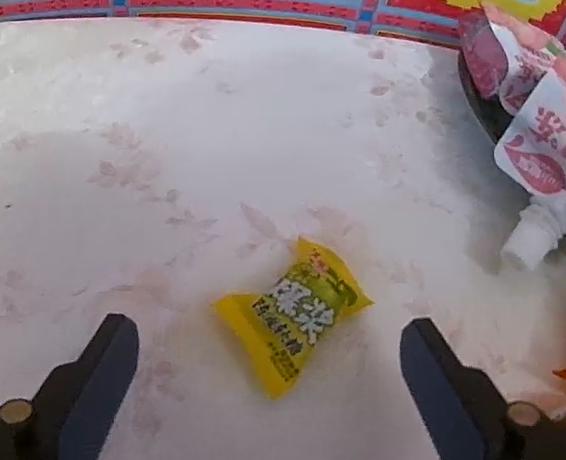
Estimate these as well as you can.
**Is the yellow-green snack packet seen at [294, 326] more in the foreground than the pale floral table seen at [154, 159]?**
Yes

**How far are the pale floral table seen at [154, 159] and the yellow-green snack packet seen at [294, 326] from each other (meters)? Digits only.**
0.087

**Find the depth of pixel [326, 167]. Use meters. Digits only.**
0.178

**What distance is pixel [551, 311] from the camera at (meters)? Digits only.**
0.155

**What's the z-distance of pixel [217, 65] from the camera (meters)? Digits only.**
0.202

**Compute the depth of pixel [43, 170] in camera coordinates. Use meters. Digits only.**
0.157

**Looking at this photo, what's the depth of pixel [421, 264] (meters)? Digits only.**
0.159

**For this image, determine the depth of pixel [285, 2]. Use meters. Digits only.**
0.234

